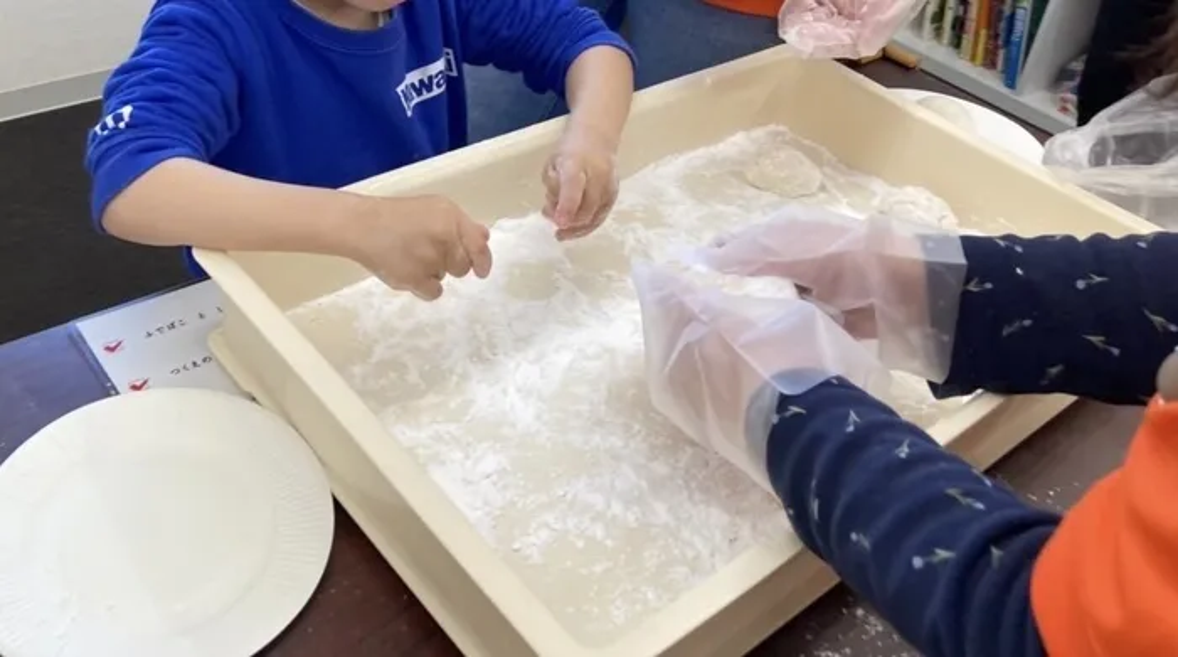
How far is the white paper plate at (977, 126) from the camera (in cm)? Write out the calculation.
Endpoints: (888, 88), (1041, 164)
True size ≈ 13.3 cm
Size in the image = sqrt((1041 - 888)^2 + (164 - 88)^2) = 171 px
Focal length ≈ 1090 px
Depth = focal length * true size / size in the image = 1090 * 13.3 / 171 = 84.8 cm
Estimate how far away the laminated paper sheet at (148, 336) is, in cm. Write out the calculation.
Endpoints: (74, 324), (219, 324)
True size ≈ 8.4 cm
Size in the image = 219 - 74 = 145 px
Depth = focal length * true size / size in the image = 1090 * 8.4 / 145 = 63.1 cm
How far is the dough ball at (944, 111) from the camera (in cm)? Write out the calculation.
Endpoints: (919, 98), (975, 129)
True size ≈ 5.0 cm
Size in the image = sqrt((975 - 919)^2 + (129 - 98)^2) = 64 px
Depth = focal length * true size / size in the image = 1090 * 5.0 / 64 = 85.2 cm
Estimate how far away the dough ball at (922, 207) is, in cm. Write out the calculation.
Endpoints: (878, 205), (958, 223)
True size ≈ 6.1 cm
Size in the image = sqrt((958 - 878)^2 + (223 - 205)^2) = 82 px
Depth = focal length * true size / size in the image = 1090 * 6.1 / 82 = 81.1 cm
